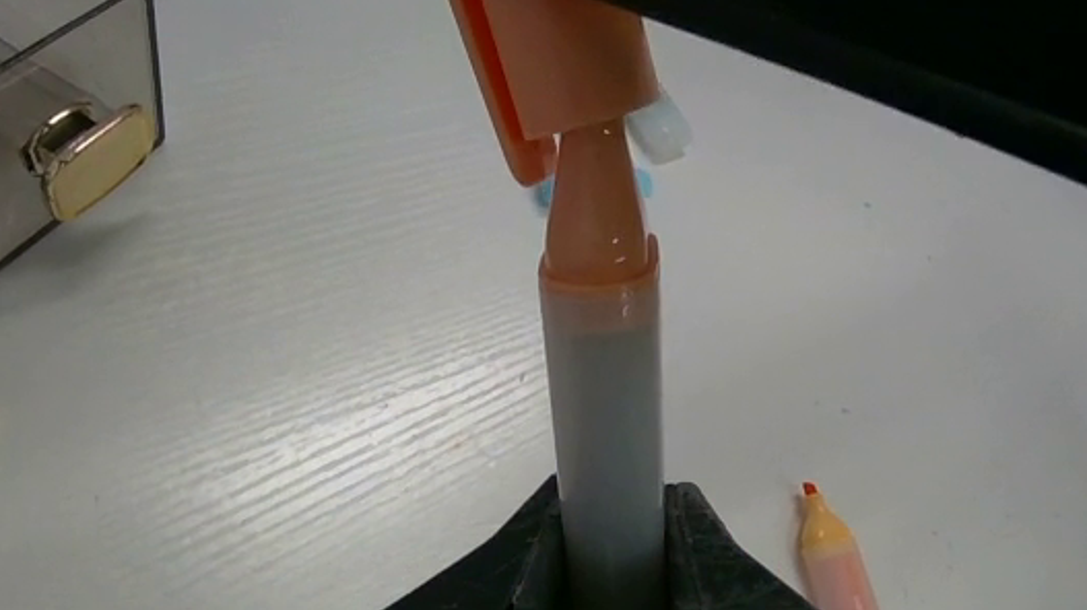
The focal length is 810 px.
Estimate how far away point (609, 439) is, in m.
0.096
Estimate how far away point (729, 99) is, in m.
0.413
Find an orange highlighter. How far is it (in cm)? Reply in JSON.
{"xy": [560, 60], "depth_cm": 8.1}
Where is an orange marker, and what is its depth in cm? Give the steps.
Position in the image: (840, 590)
Edge pixels: (803, 565), (856, 548)
Span in pixels = √((856 - 803)² + (565 - 548)²) = 56 px
Actual span ≈ 2.2 cm
Distance from the camera = focal length × actual span / span in pixels = 810 × 2.2 / 56 = 31.8 cm
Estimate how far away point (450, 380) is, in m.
0.285
